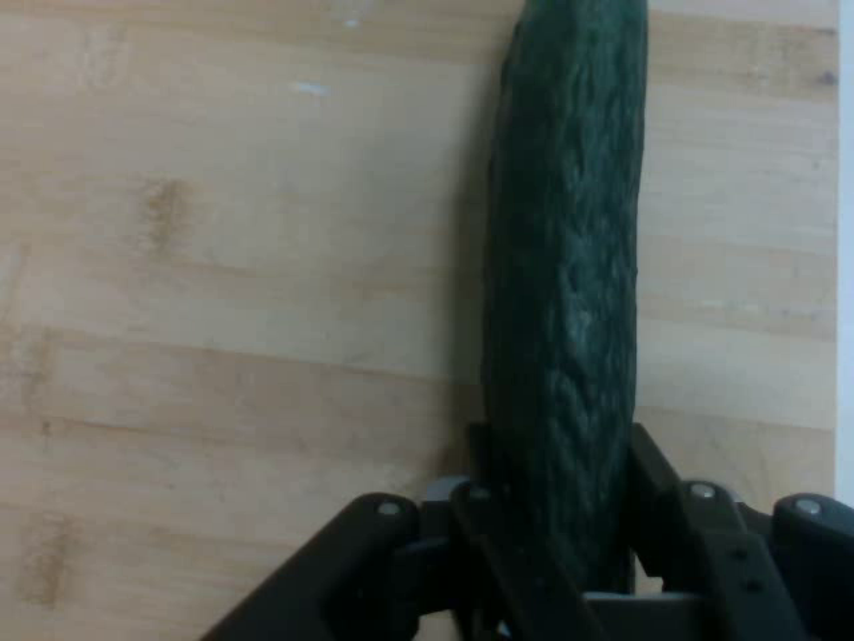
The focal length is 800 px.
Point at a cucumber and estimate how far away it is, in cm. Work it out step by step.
Location: (567, 143)
Endpoints: (485, 290), (634, 295)
Span in the image = sqrt((634 - 485)^2 + (295 - 290)^2) = 149 px
Physical span ≈ 3.0 cm
Depth = focal length * physical span / span in the image = 800 * 3.0 / 149 = 16.1 cm
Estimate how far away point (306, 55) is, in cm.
23.4
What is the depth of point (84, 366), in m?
0.218
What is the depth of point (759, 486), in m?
0.205
